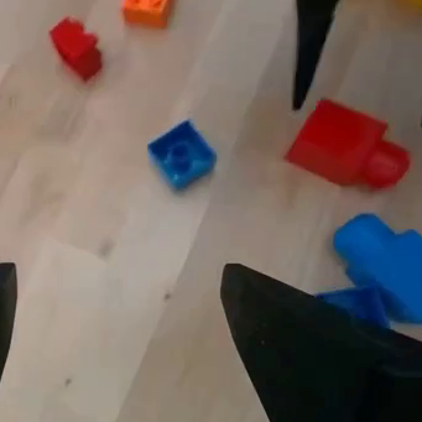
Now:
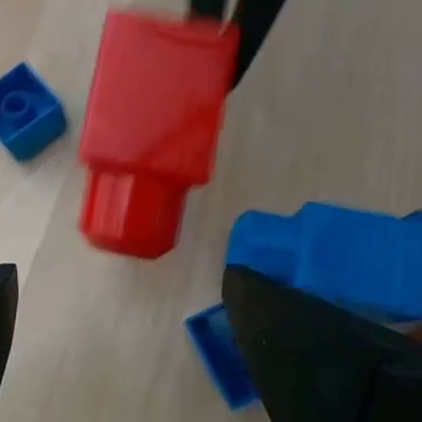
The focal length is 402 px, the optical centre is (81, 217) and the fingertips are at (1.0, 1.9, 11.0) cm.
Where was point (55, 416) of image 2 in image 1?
[194, 366]
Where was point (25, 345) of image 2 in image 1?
[179, 315]
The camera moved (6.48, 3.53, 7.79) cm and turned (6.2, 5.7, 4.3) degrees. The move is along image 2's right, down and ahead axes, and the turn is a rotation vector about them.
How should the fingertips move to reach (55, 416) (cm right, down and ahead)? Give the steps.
Match in image 1: (194, 366)
Lens distortion: small
With the camera's turn undone = (194, 366) rotated by (-6.2, -5.7, -4.3) degrees = (169, 406)
Shift in x = 169 - 55 = 114 px
Pixels from centre = 169 - 81 = 88 px
Depth = (focal length * move right - pixels from centre * move ahead) / shift = (402 * 6.48 - 88 * 7.79) / 114 = (2604.96 - 685.52) / 114 = 1919.44 / 114 = 16.8 cm
Right of the camera = (x - centre x) * depth / focal length = (55 - 81) * 16.8 / 402 = -1.1 cm
Down from the camera = (y - centre y) * depth / focal length = (416 - 217) * 16.8 / 402 = 8.3 cm
From the fingertips = (right, down, depth) - fingertips = (-1.1, 8.3, 16.8) - (1.0, 1.9, 11.0) = (-2.1, 6.4, 5.8) cm
If I closed now, would that point be between the fingertips? no
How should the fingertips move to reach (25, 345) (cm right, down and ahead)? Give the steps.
Match in image 1: (179, 315)
Lens distortion: small
With the camera's turn undone = (179, 315) rotated by (-6.2, -5.7, -4.3) degrees = (149, 354)
Shift in x = 149 - 25 = 124 px
Pixels from centre = 149 - 81 = 68 px
Depth = (focal length * move right - pixels from centre * move ahead) / shift = (402 * 6.48 - 68 * 7.79) / 124 = (2604.96 - 529.72) / 124 = 2075.24 / 124 = 16.7 cm
Right of the camera = (x - centre x) * depth / focal length = (25 - 81) * 16.7 / 402 = -2.3 cm
Down from the camera = (y - centre y) * depth / focal length = (345 - 217) * 16.7 / 402 = 5.3 cm
From the fingertips = (right, down, depth) - fingertips = (-2.3, 5.3, 16.7) - (1.0, 1.9, 11.0) = (-3.3, 3.4, 5.7) cm
If I closed now, would that point be between the fingertips? no
